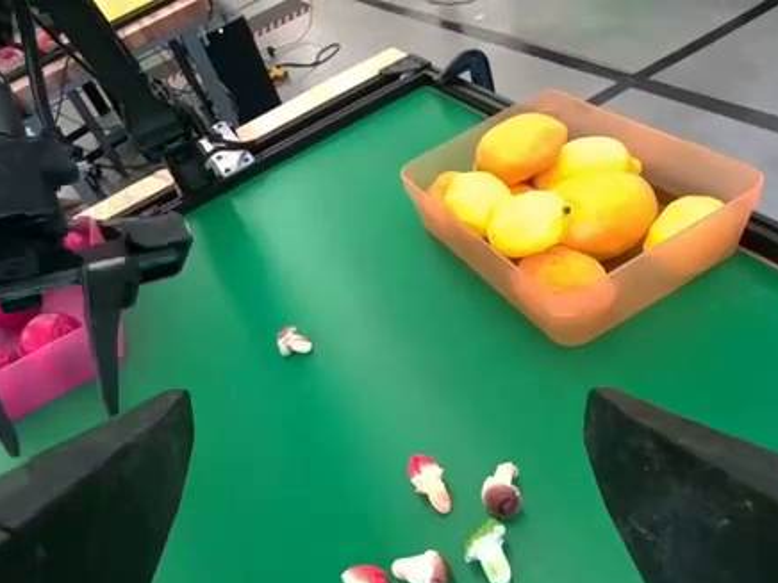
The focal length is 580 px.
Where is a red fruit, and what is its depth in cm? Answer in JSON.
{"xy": [50, 323], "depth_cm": 62.2}
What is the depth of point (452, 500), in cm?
39.4
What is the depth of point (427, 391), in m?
0.47
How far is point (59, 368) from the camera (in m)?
0.60
